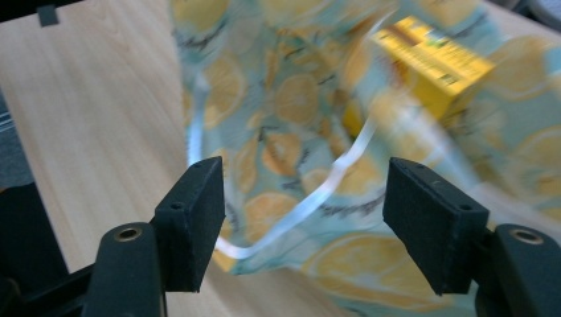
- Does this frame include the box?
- yes
